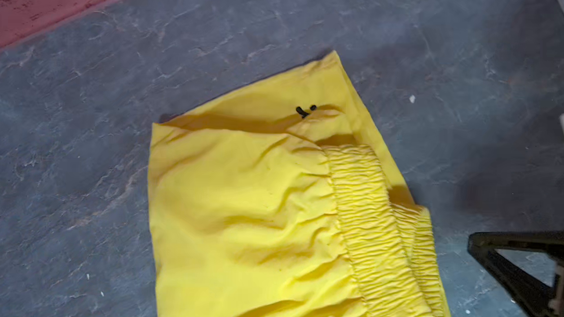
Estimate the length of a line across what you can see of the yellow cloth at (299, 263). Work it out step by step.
Actual size ~ 27.9 cm
Endpoints: (157, 307), (430, 224)
Apparent size = sqrt((430 - 157)**2 + (307 - 224)**2) = 285 px
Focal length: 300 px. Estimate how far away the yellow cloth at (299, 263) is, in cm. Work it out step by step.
Depth = focal length * actual size / apparent size = 300 * 27.9 / 285 = 29.4 cm
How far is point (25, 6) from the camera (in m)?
0.476
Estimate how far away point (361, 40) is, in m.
0.355
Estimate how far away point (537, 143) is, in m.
0.290
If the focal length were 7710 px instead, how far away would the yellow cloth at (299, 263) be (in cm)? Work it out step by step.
Depth = focal length * actual size / apparent size = 7710 * 27.9 / 285 = 754.8 cm
